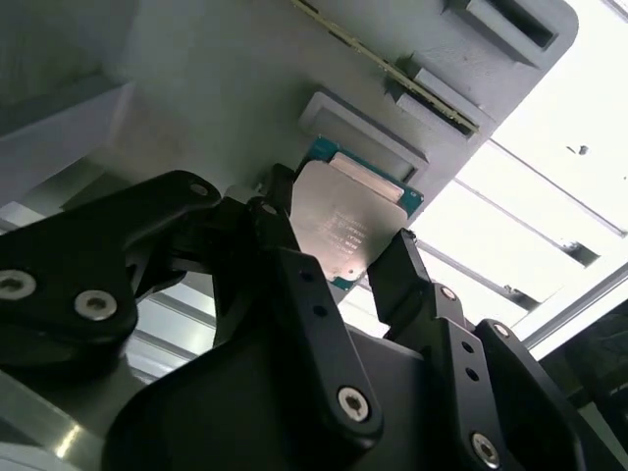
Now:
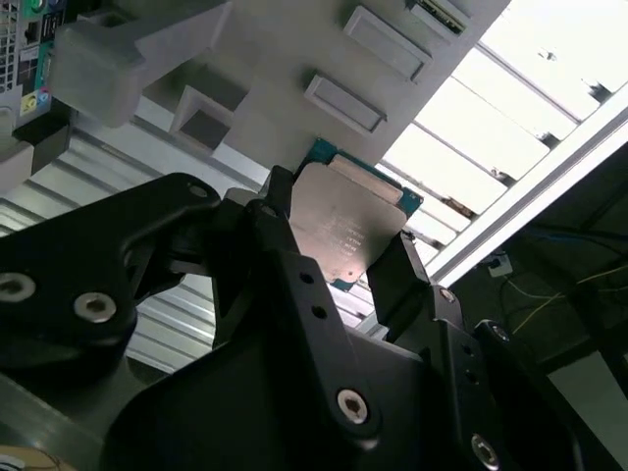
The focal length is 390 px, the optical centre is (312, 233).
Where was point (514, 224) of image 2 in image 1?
[536, 351]
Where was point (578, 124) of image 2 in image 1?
[620, 234]
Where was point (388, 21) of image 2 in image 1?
[361, 110]
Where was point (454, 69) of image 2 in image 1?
[457, 172]
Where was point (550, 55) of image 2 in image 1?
[584, 149]
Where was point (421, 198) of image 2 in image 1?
moved
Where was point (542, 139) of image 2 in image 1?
[571, 251]
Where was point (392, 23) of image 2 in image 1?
[367, 113]
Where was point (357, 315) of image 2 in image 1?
hidden
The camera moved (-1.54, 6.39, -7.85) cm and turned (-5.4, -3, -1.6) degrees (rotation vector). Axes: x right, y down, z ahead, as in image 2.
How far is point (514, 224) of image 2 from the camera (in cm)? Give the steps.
Match in image 1: (536, 351)
Lens distortion: small
Without the rotation = (536, 351) rotated by (5.4, 3, 1.6) degrees = (555, 321)
Disparity in y = 321 - 224 = 97 px
Pixels from centre = 321 - 233 = 88 px
Depth = (focal length * move down - pixels from centre * move ahead) / disparity = (390 * 6.39 - 88 * (-7.85)) / 97 = (2492.1 - (-690.8)) / 97 = 3182.9 / 97 = 32.8 cm
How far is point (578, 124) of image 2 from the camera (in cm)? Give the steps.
Match in image 1: (620, 234)
Lens distortion: small
Without the rotation = (620, 234) rotated by (5.4, 3, 1.6) degrees = (656, 206)
Disparity in y = 206 - 124 = 82 px
Pixels from centre = 206 - 233 = -27 px
Depth = (focal length * move down - pixels from centre * move ahead) / disparity = (390 * 6.39 - (-27) * (-7.85)) / 82 = (2492.1 - 211.95) / 82 = 2280.15 / 82 = 27.8 cm
